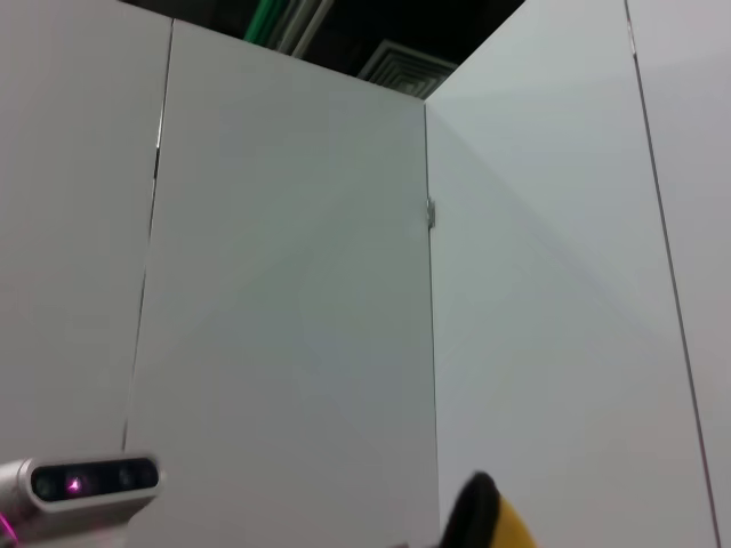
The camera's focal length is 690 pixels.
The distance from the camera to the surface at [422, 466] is 0.912 meters.
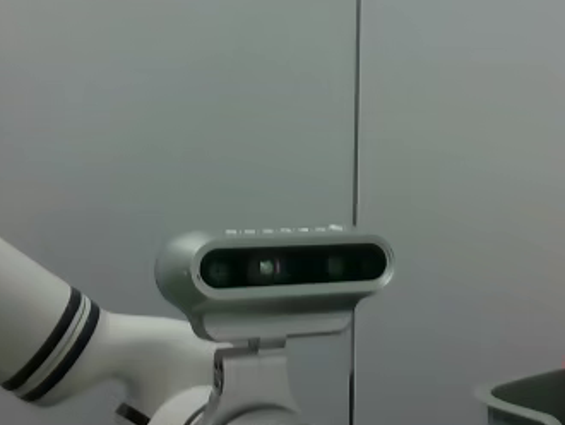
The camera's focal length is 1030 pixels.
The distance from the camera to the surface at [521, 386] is 0.587 meters.
